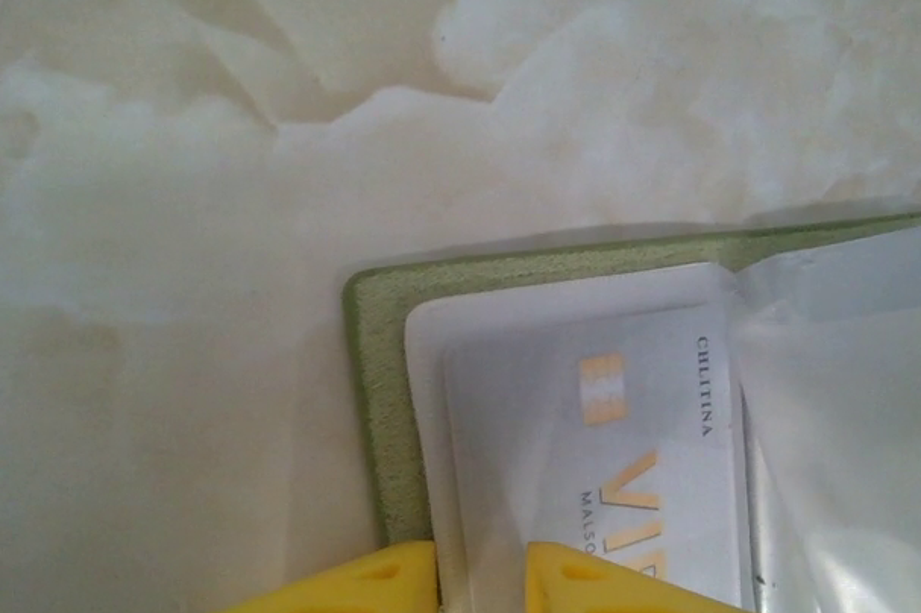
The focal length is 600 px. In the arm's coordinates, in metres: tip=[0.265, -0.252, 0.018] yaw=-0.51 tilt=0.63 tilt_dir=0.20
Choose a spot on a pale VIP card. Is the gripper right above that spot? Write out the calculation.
Pale VIP card: at (607, 439)
Spot straight below the gripper: (478, 568)
Error right in the picture ≈ 0.024 m
Error up in the picture ≈ 0.019 m
Picture right, in the arm's axes = (cos(yaw), sin(yaw)) = (cos(-0.51), sin(-0.51)) = (0.873, -0.488)
Picture up, in the arm's axes = (-sin(yaw), cos(yaw)) = (0.488, 0.873)
Move = error right * picture right + error up * picture up = 0.024 * (0.873, -0.488) + 0.019 * (0.488, 0.873) = (0.030, 0.005) m
New position = tip + move = (0.265, -0.252) + (0.030, 0.005) = (0.295, -0.247) m
Length of the move = sqrt(0.030^2 + 0.005^2) = 0.030 m
Lined up (within 0.02 m)? 0.030 >= 0.02, so no
